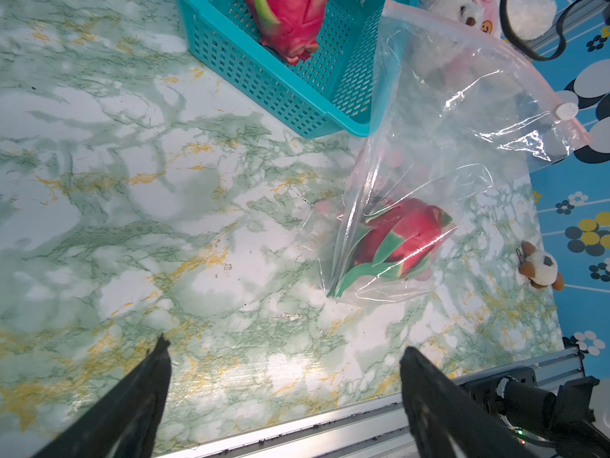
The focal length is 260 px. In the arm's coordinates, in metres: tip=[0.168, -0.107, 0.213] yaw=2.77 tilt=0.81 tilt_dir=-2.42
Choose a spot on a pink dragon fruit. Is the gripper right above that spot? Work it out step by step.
Pink dragon fruit: at (288, 21)
Where the gripper would land: (197, 308)
Offset right in the picture ≈ 0.071 m
Offset up in the picture ≈ 0.310 m
Picture right, in the arm's axes = (cos(yaw), sin(yaw)) = (cos(2.77), sin(2.77)) = (-0.932, 0.363)
Picture up, in the arm's axes = (-sin(yaw), cos(yaw)) = (-0.363, -0.932)
Move = offset right * picture right + offset up * picture up = 0.071 * (-0.932, 0.363) + 0.310 * (-0.363, -0.932) = (-0.179, -0.263) m
Goal = tip + move = (0.168, -0.107) + (-0.179, -0.263) = (-0.011, -0.370) m
Distance to move = sqrt((-0.179)^2 + (-0.263)^2) = 0.318 m
Lined up (within 0.02 m)? 0.318 >= 0.02, so no
